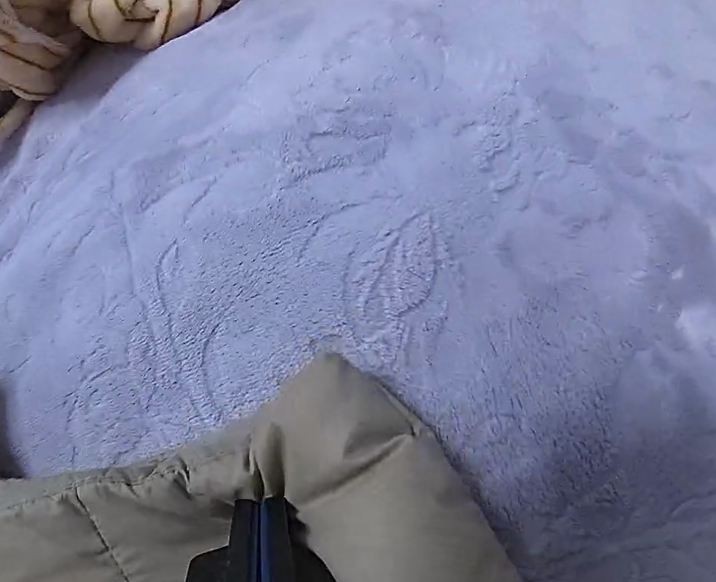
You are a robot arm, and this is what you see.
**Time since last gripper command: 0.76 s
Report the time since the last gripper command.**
The time since the last gripper command is 0.76 s.

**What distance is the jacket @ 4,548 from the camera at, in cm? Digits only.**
8.6

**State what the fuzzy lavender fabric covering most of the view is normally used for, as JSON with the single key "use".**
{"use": "keeping warm or covering a bed"}

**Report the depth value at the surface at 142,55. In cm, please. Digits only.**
25.0

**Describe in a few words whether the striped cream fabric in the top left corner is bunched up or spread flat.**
Bunched up

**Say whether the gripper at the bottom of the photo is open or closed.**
Closed or nearly closed

